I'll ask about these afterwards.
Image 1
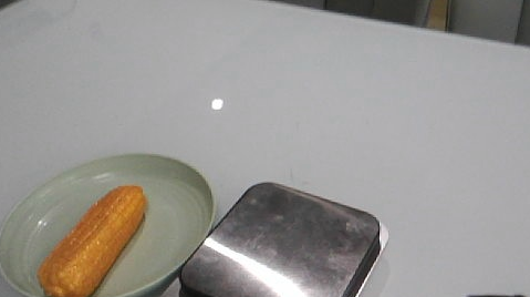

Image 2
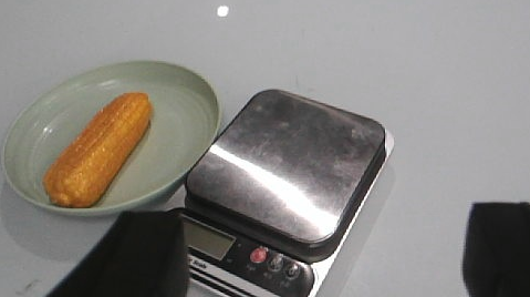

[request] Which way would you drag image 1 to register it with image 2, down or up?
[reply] Up.
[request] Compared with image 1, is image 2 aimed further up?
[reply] No.
